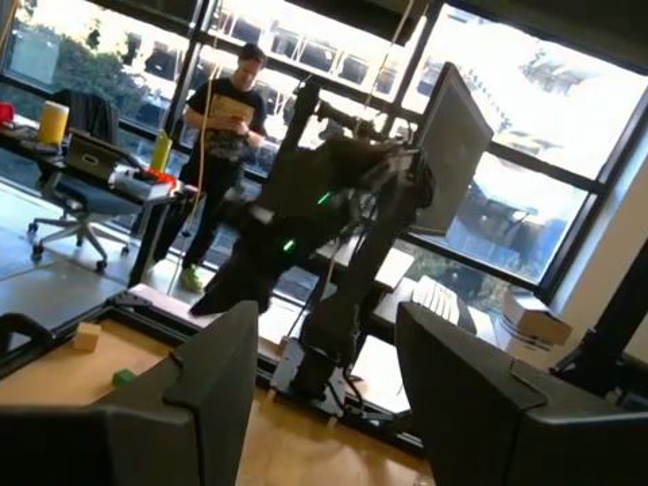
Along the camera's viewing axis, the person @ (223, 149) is 2.84 m out.
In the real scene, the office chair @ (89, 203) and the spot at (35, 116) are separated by 1.31 m, point to point.
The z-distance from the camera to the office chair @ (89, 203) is 2.85 m.
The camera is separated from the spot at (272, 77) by 3.36 m.
